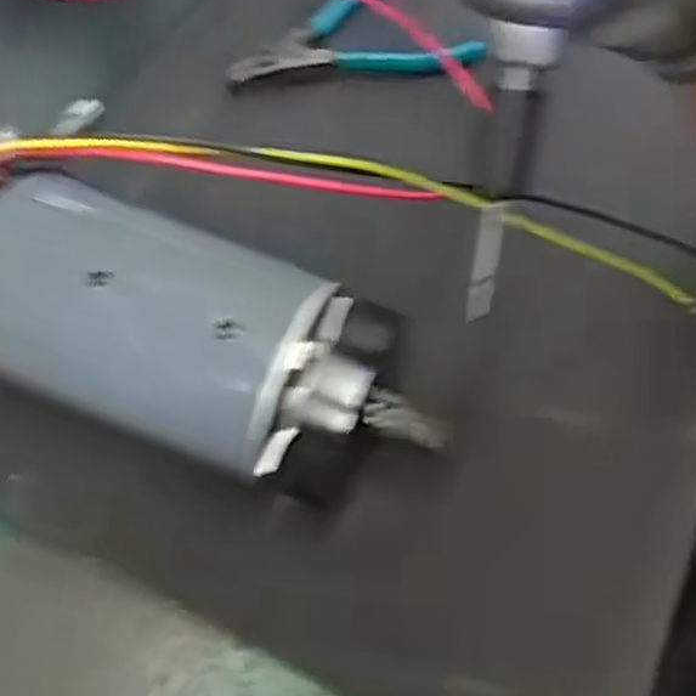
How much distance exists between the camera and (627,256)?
377 mm

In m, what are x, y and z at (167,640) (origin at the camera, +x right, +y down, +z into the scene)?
(-0.067, 0.108, 0.328)

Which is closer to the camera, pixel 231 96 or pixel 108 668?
pixel 108 668

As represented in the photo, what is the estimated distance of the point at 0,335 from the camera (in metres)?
0.324

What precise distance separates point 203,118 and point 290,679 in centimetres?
26.3

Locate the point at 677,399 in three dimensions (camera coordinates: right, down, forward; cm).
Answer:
(14.7, 2.3, 38.0)

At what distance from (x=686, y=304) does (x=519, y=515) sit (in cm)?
12.5

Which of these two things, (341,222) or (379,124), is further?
(379,124)

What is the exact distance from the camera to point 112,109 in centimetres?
42.6

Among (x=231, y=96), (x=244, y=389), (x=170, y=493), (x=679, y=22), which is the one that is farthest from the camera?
(x=231, y=96)

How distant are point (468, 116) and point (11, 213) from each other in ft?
0.764

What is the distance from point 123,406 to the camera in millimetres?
326

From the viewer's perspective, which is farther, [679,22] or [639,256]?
[639,256]

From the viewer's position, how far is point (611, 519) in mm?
364

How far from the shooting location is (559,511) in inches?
14.36

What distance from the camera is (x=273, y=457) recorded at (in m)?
0.317

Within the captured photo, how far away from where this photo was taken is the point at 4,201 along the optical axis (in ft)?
1.037

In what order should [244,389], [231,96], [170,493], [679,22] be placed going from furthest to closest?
[231,96] → [170,493] → [244,389] → [679,22]

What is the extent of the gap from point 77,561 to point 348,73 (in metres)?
0.275

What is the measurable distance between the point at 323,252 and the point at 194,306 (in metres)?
0.070

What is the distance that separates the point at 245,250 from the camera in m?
0.340

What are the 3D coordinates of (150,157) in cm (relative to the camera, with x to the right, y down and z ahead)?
(-7.2, -7.0, 31.3)

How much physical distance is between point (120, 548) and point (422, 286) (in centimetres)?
16.3
